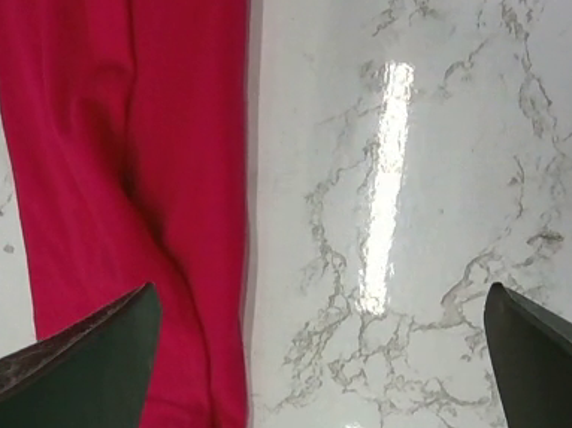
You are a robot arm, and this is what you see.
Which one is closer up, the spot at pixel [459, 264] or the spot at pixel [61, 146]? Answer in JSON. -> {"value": "spot at pixel [459, 264]"}
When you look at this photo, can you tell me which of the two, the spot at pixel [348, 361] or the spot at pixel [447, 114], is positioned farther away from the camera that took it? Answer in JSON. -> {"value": "spot at pixel [348, 361]"}
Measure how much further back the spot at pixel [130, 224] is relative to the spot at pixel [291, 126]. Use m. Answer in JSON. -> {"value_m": 0.045}
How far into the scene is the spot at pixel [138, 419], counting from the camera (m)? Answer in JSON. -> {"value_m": 0.136}
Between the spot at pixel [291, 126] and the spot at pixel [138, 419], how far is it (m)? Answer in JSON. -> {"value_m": 0.163}
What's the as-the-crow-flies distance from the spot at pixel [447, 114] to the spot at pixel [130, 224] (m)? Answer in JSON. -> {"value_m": 0.174}
